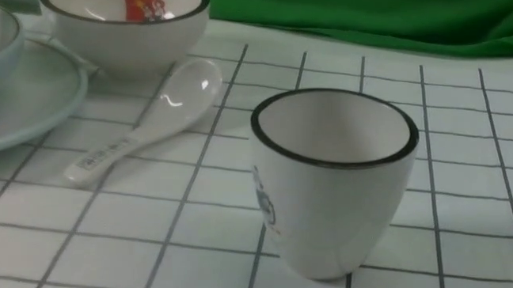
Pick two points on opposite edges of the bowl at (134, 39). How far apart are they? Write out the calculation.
True size ~ 9.9 cm
Opposite edges: (50, 21), (205, 27)
Size in the image = sqrt((205 - 50)**2 + (27 - 21)**2) = 155 px
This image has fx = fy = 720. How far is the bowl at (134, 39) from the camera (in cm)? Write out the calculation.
Distance from the camera = focal length * true size / size in the image = 720 * 9.9 / 155 = 46.0 cm
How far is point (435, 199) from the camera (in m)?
0.425
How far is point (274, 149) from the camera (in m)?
0.299
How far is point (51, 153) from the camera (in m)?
0.422
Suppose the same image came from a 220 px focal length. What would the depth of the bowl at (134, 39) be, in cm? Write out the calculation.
Distance from the camera = focal length * true size / size in the image = 220 * 9.9 / 155 = 14.1 cm
